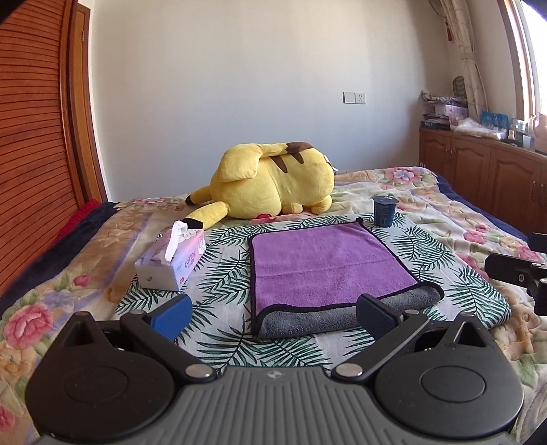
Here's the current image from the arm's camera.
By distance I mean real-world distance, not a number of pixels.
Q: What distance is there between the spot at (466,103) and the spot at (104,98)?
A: Close to 2.70 m.
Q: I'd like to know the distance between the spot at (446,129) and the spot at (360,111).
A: Somewhere around 0.66 m.
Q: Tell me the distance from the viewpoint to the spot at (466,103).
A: I'd say 1.31 m.
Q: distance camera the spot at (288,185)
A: It's 0.74 m away.
